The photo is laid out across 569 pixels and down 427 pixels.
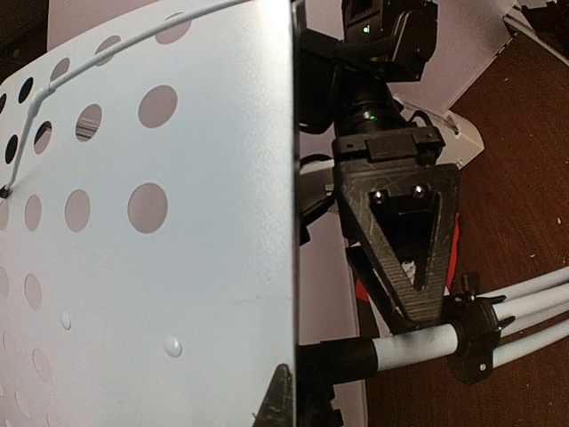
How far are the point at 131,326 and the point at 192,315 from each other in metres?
0.03

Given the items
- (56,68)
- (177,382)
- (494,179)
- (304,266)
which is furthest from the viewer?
(304,266)

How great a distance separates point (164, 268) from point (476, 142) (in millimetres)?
574

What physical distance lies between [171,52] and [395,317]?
0.616ft

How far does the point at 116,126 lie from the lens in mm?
109

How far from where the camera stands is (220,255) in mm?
95

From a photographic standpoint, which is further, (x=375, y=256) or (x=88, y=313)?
(x=375, y=256)

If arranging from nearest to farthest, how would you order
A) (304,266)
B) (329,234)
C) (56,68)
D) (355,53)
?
(56,68) → (355,53) → (304,266) → (329,234)

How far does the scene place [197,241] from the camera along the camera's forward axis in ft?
0.32

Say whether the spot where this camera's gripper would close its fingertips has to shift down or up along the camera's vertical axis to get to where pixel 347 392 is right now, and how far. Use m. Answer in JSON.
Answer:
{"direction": "down", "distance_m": 0.347}

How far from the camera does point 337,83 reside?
0.650 feet

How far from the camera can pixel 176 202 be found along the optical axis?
100 millimetres

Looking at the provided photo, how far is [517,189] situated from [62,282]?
22.66 inches

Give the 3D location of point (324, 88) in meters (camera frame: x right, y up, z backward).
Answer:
(0.023, 0.095, -0.197)

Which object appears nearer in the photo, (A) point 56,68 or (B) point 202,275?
(B) point 202,275

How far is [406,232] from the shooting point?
0.519ft

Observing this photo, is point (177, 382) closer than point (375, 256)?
Yes

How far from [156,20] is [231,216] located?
0.354 ft

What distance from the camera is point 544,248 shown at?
1.116 ft

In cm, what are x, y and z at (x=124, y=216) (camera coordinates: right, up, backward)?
(-6.5, 0.2, -10.4)

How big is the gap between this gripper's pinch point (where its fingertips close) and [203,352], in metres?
0.03

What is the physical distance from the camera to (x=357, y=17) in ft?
0.66

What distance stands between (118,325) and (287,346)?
0.224 feet

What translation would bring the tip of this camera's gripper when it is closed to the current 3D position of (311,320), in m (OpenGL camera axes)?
(0.047, -0.185, -0.609)

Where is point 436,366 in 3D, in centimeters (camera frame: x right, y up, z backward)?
(26.7, -26.7, -46.7)

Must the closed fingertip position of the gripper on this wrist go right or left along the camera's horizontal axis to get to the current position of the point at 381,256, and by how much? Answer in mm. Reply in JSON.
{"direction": "right", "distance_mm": 40}

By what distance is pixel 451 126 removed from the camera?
0.49 metres
